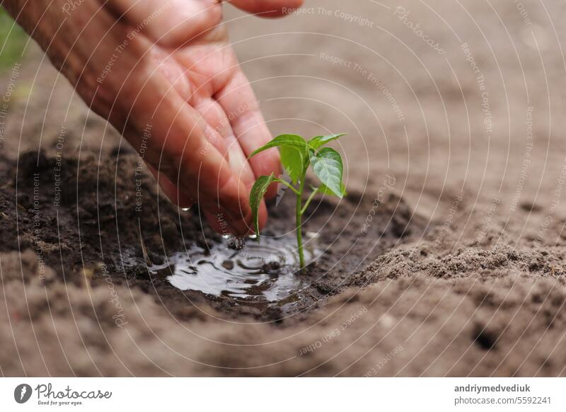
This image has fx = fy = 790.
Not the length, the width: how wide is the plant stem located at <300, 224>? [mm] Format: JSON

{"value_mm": 3}

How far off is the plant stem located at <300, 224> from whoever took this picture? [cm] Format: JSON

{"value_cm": 48.0}

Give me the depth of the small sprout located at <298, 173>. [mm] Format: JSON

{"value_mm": 468}

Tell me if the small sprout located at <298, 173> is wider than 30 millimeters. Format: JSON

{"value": true}

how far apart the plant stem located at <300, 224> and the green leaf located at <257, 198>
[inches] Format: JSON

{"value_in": 2.1}

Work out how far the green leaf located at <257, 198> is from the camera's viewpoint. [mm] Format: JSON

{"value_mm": 436}

